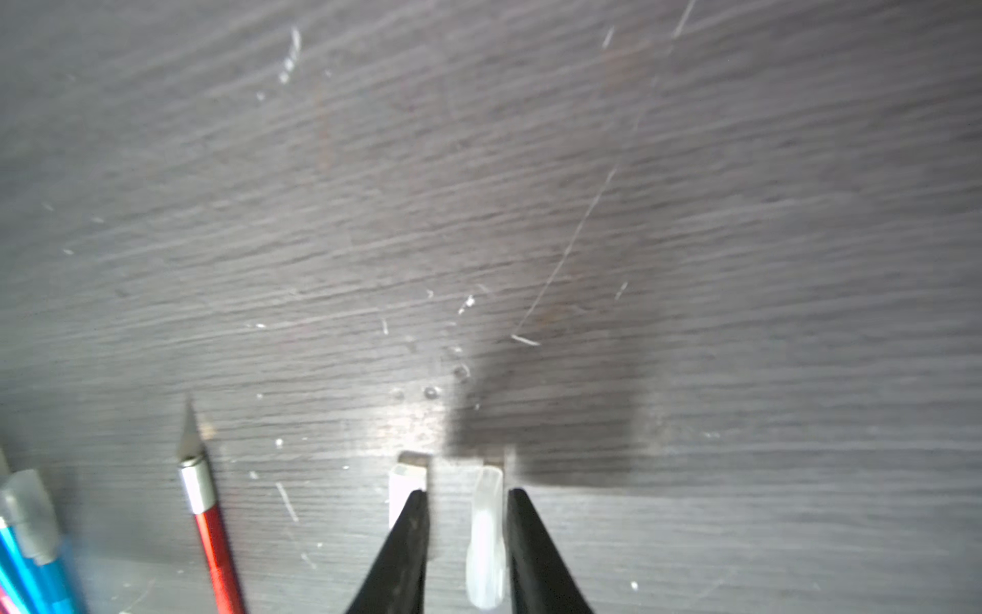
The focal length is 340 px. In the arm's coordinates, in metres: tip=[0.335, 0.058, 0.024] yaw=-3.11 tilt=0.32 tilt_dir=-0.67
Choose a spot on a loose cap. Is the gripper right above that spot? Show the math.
Loose cap: at (484, 531)
Where the gripper would land: (487, 473)
Offset right in the image: about 0.000 m
Offset up in the image: about -0.019 m
Image right, in the arm's axes = (cos(yaw), sin(yaw)) = (cos(-3.11), sin(-3.11)) = (-1.000, -0.032)
Image up, in the arm's axes = (-sin(yaw), cos(yaw)) = (0.032, -1.000)
Move = offset right * image right + offset up * image up = 0.000 * (-1.000, -0.032) + (-0.019) * (0.032, -1.000) = (-0.001, 0.019) m
Target = tip + move = (0.335, 0.058) + (-0.001, 0.019) = (0.334, 0.077) m
Distance to move = sqrt((-0.001)^2 + 0.019^2) = 0.019 m
Lined up (within 0.02 m)? 0.019 < 0.02, so yes
